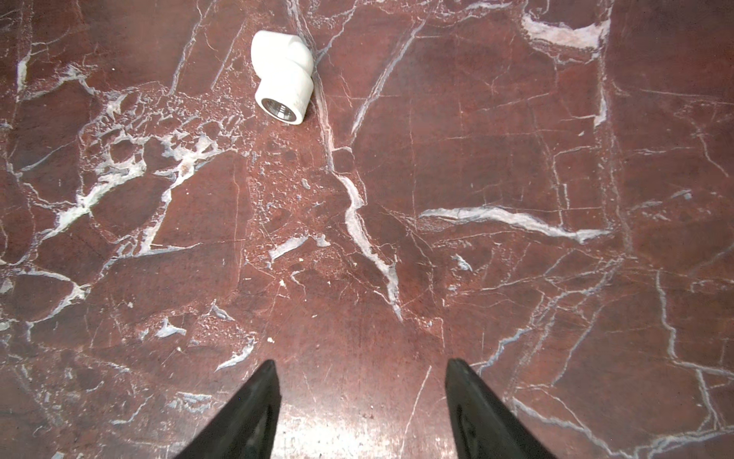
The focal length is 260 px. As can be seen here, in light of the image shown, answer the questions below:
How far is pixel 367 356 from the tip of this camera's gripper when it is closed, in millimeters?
102

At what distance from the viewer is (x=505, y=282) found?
187mm

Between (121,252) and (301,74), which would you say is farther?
(121,252)

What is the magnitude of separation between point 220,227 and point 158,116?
0.402 feet

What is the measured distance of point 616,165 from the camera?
191 millimetres

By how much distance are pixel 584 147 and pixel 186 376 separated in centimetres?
34.8

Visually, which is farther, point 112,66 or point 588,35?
point 112,66

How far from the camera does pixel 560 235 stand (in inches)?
7.39

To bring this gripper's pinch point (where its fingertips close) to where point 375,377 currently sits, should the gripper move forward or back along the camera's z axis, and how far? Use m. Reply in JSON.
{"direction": "forward", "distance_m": 0.091}

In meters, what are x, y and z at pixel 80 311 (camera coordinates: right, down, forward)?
(-0.239, 0.068, 0.219)

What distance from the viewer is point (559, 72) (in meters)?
0.206

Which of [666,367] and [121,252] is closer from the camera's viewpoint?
[666,367]

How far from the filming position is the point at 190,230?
0.719 ft

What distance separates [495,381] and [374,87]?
230 mm

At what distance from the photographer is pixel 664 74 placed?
0.197 m

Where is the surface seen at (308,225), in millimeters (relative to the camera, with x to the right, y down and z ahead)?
(-43, 0, 209)

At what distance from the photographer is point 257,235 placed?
0.212 meters

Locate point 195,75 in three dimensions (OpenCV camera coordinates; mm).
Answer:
(-156, -132, 243)

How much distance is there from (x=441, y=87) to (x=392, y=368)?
21.1 cm

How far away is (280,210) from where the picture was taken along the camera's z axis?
213 millimetres

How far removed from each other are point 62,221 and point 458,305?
351mm

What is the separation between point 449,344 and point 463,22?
9.72 inches

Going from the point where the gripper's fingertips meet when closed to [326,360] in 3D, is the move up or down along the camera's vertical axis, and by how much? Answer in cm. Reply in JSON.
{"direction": "down", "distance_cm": 4.3}

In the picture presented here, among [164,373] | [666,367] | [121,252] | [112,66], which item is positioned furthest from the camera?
[112,66]

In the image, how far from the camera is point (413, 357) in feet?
0.609

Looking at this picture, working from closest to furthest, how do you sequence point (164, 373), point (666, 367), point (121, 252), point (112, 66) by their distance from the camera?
point (666, 367)
point (164, 373)
point (121, 252)
point (112, 66)

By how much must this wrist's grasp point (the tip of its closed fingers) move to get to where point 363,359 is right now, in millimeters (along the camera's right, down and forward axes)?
(1, 41, 94)
